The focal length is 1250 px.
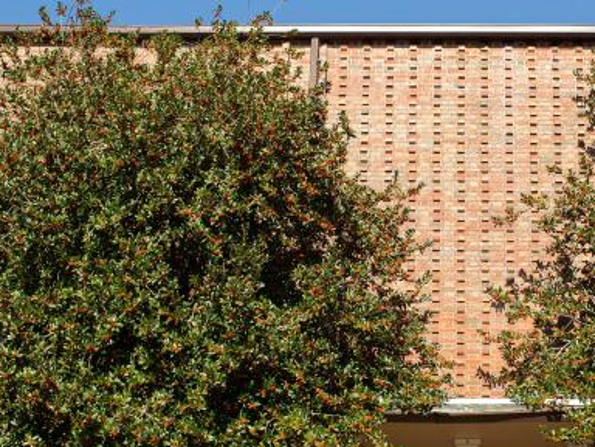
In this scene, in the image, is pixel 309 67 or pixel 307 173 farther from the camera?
pixel 309 67

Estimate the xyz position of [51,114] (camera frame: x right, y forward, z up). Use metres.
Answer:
(-2.74, 14.57, 1.23)

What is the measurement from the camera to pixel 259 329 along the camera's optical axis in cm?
1337

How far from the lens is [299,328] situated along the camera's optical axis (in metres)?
13.7

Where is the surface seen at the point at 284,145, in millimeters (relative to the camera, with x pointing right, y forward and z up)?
(-143, 14514, 899)

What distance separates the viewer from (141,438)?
12674 millimetres

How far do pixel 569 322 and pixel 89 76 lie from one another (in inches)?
256

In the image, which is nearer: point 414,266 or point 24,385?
point 24,385

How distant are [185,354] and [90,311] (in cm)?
106

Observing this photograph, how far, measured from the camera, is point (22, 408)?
13.3 m

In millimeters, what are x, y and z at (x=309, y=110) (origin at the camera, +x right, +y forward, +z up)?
(143, 14811, 1321)

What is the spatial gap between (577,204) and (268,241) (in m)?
3.84

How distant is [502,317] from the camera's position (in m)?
16.0

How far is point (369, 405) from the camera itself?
1381 cm

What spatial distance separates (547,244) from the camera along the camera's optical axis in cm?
1610

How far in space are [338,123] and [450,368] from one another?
3.40 m

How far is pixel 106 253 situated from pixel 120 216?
0.50 meters

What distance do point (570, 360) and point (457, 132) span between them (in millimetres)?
4316

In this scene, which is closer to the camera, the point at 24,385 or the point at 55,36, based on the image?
the point at 24,385

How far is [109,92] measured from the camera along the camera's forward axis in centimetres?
1445

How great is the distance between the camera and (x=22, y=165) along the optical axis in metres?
14.2
